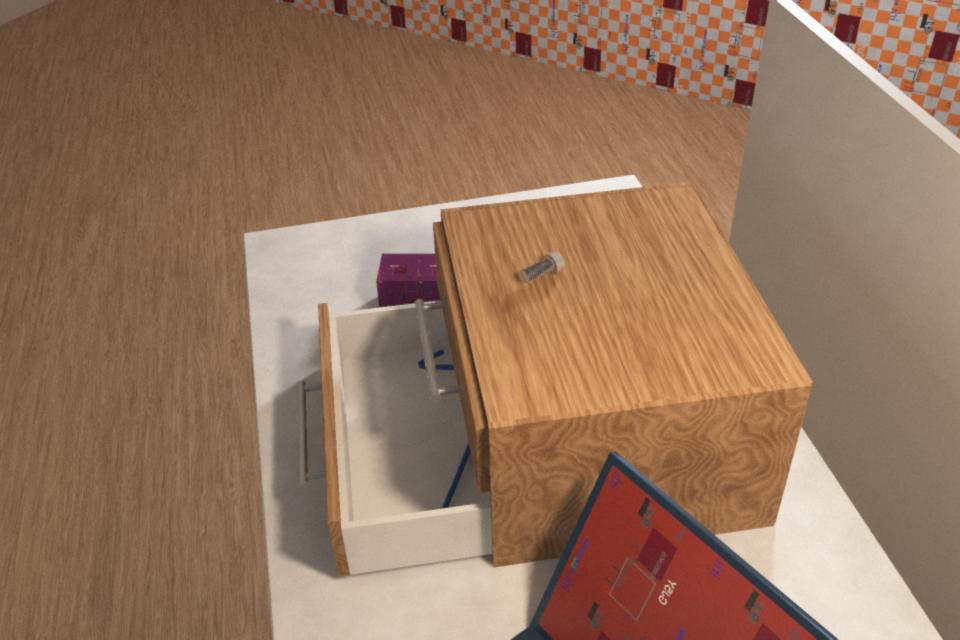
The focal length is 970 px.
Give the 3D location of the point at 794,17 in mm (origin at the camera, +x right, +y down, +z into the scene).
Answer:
(474, -456, 1463)

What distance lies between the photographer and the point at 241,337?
99.86 inches

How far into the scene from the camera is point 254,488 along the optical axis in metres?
2.146

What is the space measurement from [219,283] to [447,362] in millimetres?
1577

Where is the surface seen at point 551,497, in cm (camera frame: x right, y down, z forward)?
(7.4, 18.3, 100.2)

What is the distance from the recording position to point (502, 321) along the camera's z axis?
1.041m

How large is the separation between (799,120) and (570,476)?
802 mm

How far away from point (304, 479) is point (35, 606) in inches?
45.52

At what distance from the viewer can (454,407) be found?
123.9cm

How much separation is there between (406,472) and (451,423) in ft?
0.310

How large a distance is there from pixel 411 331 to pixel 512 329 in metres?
0.298

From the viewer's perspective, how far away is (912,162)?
4.066ft

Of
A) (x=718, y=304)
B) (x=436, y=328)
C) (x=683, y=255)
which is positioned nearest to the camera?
(x=718, y=304)

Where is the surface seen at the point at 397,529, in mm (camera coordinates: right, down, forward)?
(-86, 219, 1017)

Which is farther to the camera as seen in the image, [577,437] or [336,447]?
[336,447]

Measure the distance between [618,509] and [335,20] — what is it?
139.59 inches

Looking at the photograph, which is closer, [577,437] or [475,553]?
[577,437]

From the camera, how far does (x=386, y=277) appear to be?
1351 mm

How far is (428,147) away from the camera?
3250mm

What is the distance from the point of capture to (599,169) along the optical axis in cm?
311.4

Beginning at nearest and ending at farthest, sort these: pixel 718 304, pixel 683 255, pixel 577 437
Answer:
pixel 577 437 → pixel 718 304 → pixel 683 255

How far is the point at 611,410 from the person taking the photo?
0.935 m

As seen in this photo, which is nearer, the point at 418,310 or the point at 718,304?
the point at 718,304
